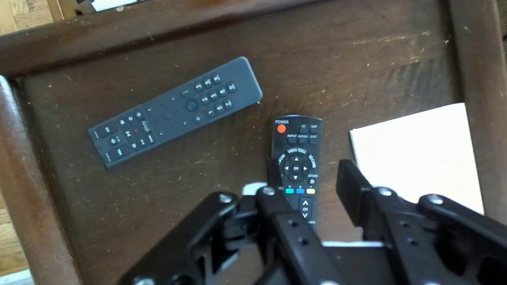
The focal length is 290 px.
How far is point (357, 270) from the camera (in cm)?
8.5
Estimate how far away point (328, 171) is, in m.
0.31
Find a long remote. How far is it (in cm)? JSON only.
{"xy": [222, 91], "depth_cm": 27.5}
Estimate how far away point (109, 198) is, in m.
0.30
